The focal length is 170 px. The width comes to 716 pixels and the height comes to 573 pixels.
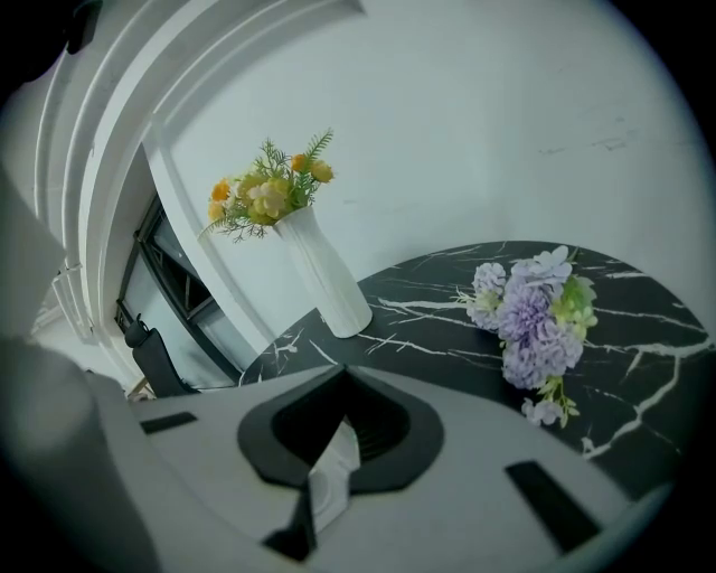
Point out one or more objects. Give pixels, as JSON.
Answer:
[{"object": "wipe", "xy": [331, 467]}]

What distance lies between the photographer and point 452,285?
0.290 m

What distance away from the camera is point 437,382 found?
0.159m

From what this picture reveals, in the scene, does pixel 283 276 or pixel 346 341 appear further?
pixel 283 276

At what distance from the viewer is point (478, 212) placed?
16.90 inches

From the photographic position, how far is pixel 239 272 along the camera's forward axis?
23.44 inches

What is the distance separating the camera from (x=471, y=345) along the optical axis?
0.173 m

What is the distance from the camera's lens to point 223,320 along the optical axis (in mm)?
1142

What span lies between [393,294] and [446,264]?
150mm

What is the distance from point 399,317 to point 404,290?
9.2 centimetres

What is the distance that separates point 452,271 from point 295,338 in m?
0.406

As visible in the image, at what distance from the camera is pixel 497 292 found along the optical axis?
14.9cm

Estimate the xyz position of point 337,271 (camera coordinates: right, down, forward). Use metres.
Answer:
(-0.023, -0.025, 0.282)

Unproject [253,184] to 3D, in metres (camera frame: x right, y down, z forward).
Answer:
(-0.154, -0.161, 0.221)

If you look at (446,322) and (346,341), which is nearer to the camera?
(446,322)

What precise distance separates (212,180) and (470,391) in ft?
2.820

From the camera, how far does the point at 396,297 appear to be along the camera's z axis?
360mm

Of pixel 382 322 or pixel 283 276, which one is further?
pixel 283 276
